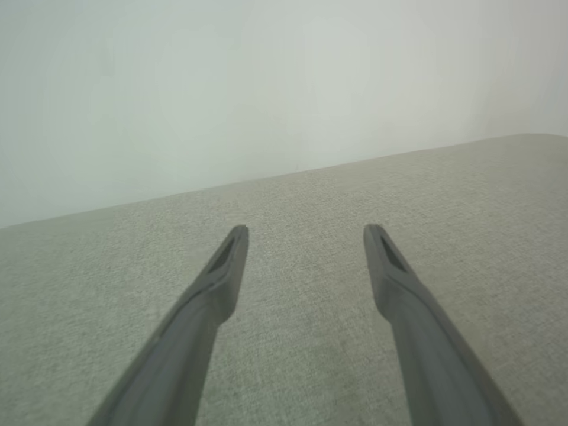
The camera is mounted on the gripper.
The depth of the pale wall at column 219, row 89 is 45.8 cm.
Looking through the camera, the spot at column 73, row 178 is about 44.9 cm away.
The camera depth at the spot at column 533, row 352 is 13.4 cm.
The camera sees the spot at column 229, row 330 at a depth of 15.8 cm.
